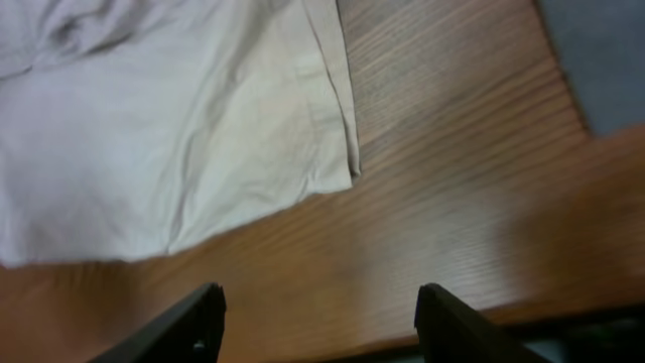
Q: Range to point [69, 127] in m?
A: Roughly 0.368 metres
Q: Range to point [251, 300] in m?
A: Roughly 0.359 metres
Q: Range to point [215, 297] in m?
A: Roughly 0.089 metres
